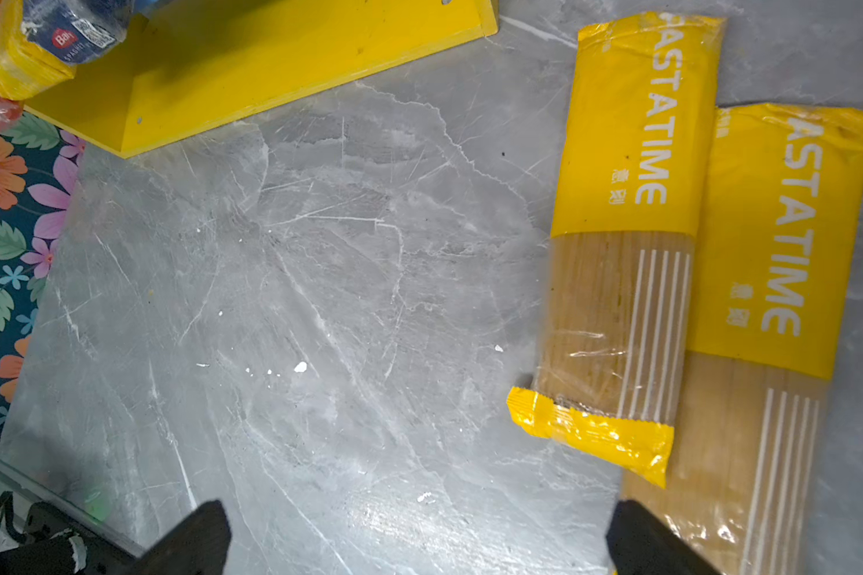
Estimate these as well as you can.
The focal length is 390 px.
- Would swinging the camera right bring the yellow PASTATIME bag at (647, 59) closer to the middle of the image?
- Yes.
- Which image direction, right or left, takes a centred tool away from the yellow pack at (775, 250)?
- Left.
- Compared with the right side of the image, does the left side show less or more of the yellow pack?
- Less.
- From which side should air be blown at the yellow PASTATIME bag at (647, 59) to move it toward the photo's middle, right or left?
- Right.
